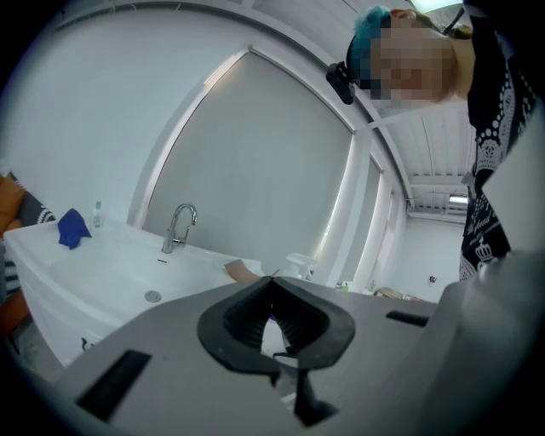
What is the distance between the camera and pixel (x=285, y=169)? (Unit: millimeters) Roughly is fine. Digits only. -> 994
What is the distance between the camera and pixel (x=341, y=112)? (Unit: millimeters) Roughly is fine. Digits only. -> 1196
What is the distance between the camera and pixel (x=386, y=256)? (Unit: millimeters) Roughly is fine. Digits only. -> 1955
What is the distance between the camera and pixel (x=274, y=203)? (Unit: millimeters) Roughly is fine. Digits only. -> 983
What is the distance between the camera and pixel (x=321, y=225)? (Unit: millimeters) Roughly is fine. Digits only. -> 1251
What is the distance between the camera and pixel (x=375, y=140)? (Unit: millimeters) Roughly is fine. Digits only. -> 1353
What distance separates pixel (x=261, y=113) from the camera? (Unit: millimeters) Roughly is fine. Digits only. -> 848
